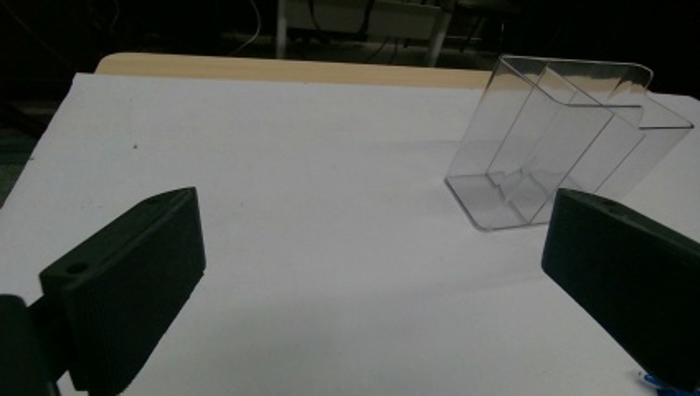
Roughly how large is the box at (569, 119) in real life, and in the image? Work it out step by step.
True size ≈ 16.5 cm
Opposite edges: (461, 204), (640, 65)
Size in the image = √((640 - 461)² + (204 - 65)²) = 227 px
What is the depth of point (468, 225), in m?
0.259
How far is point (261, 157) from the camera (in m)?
0.278
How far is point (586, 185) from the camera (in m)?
0.247
